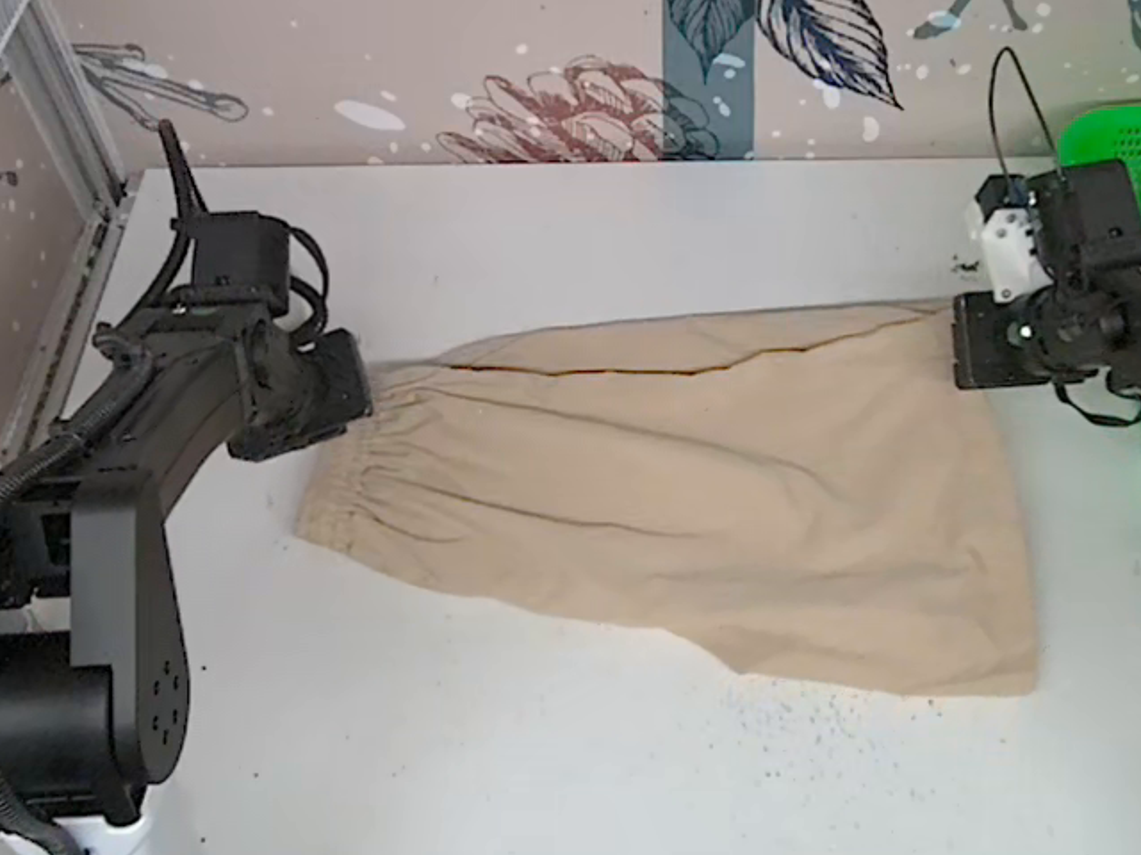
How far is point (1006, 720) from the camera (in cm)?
89.5
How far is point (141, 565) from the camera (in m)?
0.512
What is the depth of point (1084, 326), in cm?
73.8
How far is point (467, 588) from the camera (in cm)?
94.8
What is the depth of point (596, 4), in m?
1.134
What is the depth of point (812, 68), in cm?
119.7
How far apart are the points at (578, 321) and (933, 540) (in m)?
0.339
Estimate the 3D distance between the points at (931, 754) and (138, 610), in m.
0.573
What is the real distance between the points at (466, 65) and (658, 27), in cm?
18.0
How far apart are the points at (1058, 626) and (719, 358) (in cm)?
32.6
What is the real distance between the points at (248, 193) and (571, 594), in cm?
54.9
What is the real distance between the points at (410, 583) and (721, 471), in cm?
24.6
